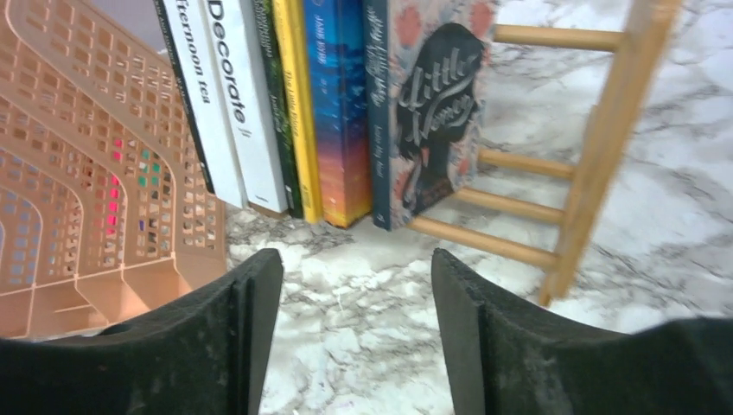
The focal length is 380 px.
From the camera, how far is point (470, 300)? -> roughly 9.1 cm
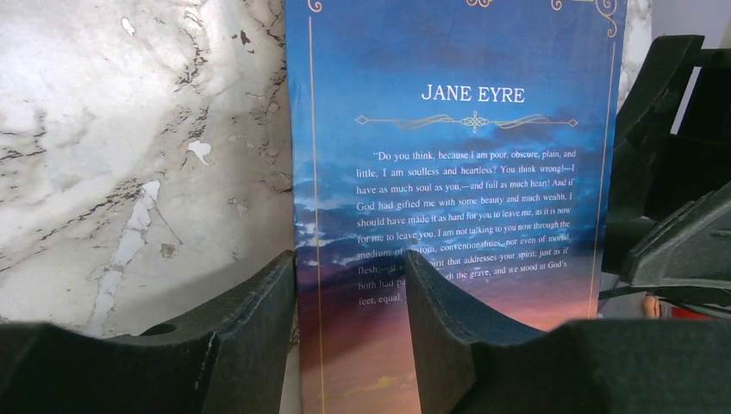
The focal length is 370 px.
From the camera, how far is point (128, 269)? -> roughly 12.7 cm
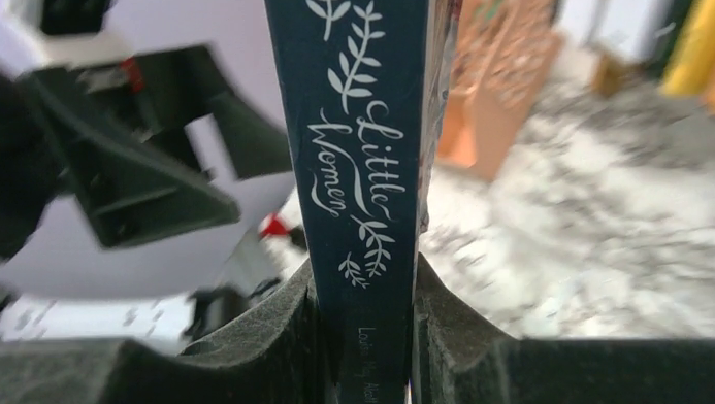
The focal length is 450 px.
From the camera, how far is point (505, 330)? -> roughly 41.3 cm
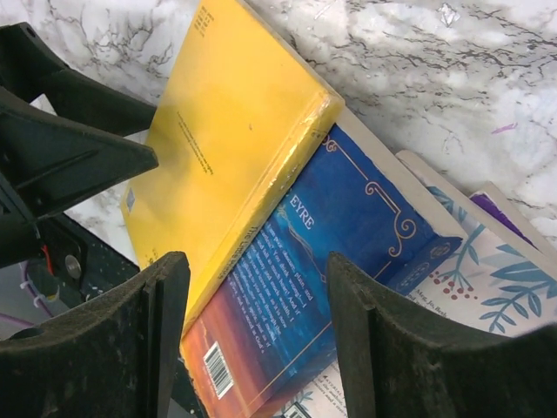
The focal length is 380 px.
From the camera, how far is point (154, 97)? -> roughly 31.7 cm
